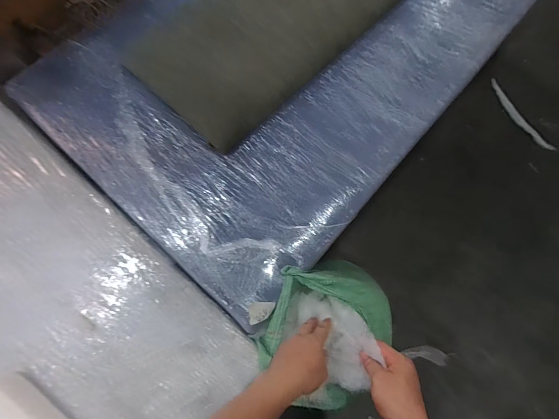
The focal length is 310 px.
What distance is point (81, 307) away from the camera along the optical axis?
62.2 cm

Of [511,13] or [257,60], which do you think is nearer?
[257,60]

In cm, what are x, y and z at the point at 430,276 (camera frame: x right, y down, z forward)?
(64.5, 28.6, 133.0)

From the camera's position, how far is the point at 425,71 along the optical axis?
30.68 inches

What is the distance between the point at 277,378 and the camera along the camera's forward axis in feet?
1.446

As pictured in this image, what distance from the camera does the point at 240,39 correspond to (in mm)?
711

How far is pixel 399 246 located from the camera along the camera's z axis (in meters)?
1.400

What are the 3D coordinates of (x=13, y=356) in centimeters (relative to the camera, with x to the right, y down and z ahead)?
(-50.2, 27.9, 58.8)

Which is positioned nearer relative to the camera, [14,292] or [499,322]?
[14,292]

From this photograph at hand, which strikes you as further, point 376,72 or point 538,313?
point 538,313

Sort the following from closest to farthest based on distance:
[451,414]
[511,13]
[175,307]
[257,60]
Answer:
[175,307] < [257,60] < [511,13] < [451,414]

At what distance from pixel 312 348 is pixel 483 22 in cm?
93.1

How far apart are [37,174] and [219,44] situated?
1.689ft

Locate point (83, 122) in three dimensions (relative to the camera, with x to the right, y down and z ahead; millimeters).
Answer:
(-477, -212, 760)

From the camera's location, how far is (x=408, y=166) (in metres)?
1.438

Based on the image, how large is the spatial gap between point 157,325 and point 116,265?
15.4cm

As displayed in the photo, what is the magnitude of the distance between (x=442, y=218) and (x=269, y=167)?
0.983 m

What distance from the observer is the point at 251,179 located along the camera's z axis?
2.269 feet

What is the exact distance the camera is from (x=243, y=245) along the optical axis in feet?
2.096

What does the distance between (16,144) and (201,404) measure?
2.394 feet

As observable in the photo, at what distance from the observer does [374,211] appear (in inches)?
56.10

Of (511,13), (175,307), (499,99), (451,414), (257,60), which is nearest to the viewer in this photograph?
(175,307)

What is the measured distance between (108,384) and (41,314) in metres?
0.203
